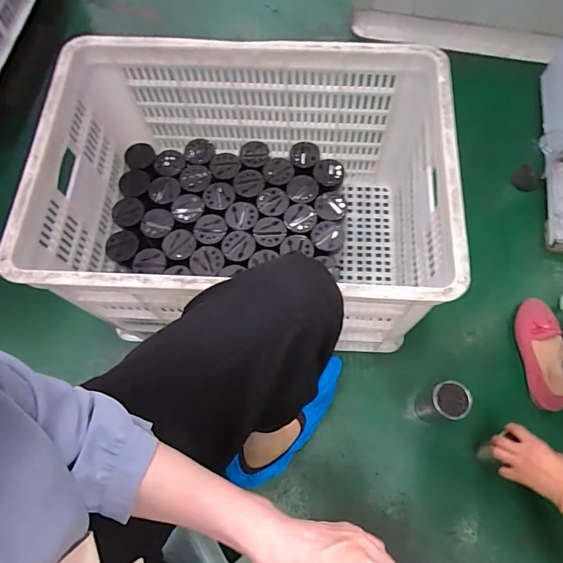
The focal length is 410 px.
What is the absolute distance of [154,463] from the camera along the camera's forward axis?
0.396 metres

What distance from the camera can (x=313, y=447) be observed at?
0.757 m

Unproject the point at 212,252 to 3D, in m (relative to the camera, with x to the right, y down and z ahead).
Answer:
(-0.123, -0.052, 0.749)

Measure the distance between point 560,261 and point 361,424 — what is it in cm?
55.8

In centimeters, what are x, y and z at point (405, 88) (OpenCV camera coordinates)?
(20.4, -31.6, 67.8)

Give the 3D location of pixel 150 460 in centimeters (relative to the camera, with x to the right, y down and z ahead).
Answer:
(-12.4, 17.1, 39.2)

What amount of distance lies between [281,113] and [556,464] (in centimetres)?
70.7

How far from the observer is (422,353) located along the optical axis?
845 millimetres

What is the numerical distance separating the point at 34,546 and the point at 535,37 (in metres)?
1.266

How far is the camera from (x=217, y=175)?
0.800 metres

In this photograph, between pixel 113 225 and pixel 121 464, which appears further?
pixel 113 225

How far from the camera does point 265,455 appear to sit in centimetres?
62.8

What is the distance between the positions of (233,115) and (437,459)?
2.424 feet

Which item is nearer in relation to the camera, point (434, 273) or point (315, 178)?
point (434, 273)

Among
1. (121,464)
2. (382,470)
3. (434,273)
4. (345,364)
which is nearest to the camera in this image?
(121,464)

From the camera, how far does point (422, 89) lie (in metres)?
0.669

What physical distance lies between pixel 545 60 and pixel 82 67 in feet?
3.337

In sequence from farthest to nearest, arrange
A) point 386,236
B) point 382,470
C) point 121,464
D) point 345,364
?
1. point 386,236
2. point 345,364
3. point 382,470
4. point 121,464

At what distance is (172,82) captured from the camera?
2.308 feet

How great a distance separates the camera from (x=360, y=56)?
0.635 m

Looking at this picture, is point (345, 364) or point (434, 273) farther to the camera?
point (345, 364)

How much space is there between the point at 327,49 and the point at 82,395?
57.5cm

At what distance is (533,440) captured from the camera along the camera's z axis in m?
0.579
